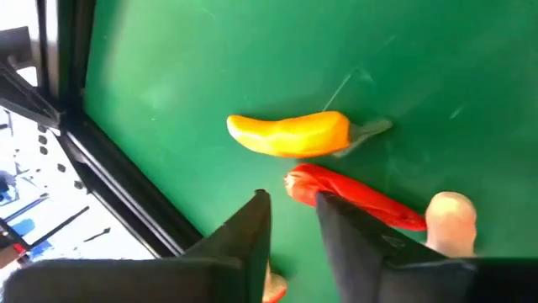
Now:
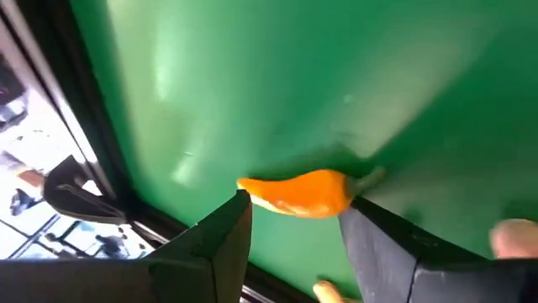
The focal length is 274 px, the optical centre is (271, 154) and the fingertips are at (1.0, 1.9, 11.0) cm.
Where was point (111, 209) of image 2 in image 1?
[44, 104]
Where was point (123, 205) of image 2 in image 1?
[62, 107]
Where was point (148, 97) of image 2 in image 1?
out of view
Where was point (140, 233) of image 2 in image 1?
[67, 149]
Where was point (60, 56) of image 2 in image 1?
out of view
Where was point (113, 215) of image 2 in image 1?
[43, 112]
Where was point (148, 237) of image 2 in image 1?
[75, 157]
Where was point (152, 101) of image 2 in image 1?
out of view
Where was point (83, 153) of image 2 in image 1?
[44, 27]
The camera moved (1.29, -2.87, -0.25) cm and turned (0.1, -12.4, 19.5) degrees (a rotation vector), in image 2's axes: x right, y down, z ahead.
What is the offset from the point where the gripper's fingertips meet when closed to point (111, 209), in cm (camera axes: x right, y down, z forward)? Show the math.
Match in image 1: (44, 104)
Lens distortion: small
Corrected for the turn = (44, 104) rotated by (-0.1, 12.4, -19.5) degrees = (126, 170)
Parallax in y = 170 − 209 = -39 px
Pixels from centre = 170 − 154 = 16 px
Depth = (focal length × move down − pixels from centre × move ahead) ÷ parallax = (274 × (-2.87) − 16 × (-0.25)) ÷ (-39) = (-786.38 − (-4)) ÷ (-39) = -782.38 ÷ (-39) = 20.1 cm
Right of the camera ≈ -11.9 cm
Down from the camera ≈ 4.1 cm
Offset = (right, down, depth) − fingertips = (-11.9, 4.1, 20.1) − (1.0, 1.9, 11.0) = (-12.9, 2.2, 9.1) cm
Would closing now pinch that exact spot? no
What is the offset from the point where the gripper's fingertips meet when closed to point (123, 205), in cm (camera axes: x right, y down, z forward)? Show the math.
Match in image 1: (62, 107)
Lens distortion: small
Corrected for the turn = (62, 107) rotated by (-0.1, 12.4, -19.5) degrees = (140, 168)
Parallax in y = 168 − 205 = -37 px
Pixels from centre = 168 − 154 = 14 px
Depth = (focal length × move down − pixels from centre × move ahead) ÷ parallax = (274 × (-2.87) − 14 × (-0.25)) ÷ (-37) = (-786.38 − (-3.5)) ÷ (-37) = -782.88 ÷ (-37) = 21.2 cm
Right of the camera ≈ -11.7 cm
Down from the camera ≈ 4.0 cm
Offset = (right, down, depth) − fingertips = (-11.7, 4.0, 21.2) − (1.0, 1.9, 11.0) = (-12.7, 2.1, 10.2) cm
Would closing now pinch that exact spot? no
